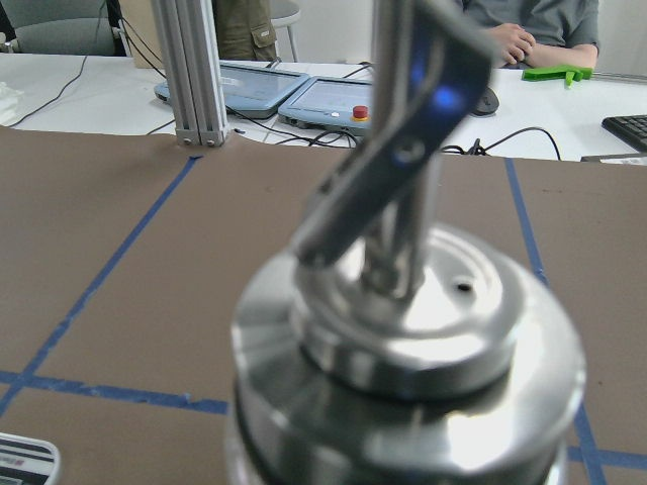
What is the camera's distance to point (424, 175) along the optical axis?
97 millimetres

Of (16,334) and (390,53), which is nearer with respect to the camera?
(390,53)

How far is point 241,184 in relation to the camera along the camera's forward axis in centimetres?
55.9

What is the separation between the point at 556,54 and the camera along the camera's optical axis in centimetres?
132.8

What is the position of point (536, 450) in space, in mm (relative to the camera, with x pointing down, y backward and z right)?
(44, -98, 45)

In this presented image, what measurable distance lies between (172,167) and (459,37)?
0.560 meters

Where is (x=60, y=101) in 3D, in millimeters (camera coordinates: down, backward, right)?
(-317, -1060, -601)

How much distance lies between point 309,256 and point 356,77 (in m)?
1.066

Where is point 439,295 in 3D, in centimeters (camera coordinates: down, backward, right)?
(1.3, -11.4, 2.8)

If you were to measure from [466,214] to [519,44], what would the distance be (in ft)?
3.399

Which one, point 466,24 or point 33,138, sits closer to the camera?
point 466,24

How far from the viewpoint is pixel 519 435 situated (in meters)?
0.099

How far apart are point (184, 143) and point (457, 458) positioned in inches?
23.71

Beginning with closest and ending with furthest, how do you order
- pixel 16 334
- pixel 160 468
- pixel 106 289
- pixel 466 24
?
pixel 466 24 → pixel 160 468 → pixel 16 334 → pixel 106 289

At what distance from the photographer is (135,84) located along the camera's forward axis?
3.755 ft

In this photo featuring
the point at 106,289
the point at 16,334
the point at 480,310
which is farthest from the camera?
the point at 106,289

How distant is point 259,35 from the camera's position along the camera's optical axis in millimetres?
1560

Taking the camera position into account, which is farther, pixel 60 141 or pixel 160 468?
pixel 60 141

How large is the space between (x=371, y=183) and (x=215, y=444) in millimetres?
262

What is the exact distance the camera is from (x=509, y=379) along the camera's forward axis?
0.357 feet

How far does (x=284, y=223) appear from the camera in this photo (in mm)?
494

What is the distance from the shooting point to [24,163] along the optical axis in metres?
0.612

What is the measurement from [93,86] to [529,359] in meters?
1.259
